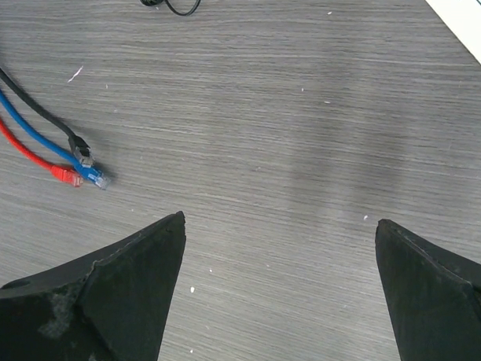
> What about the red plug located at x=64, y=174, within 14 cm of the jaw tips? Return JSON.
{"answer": false}
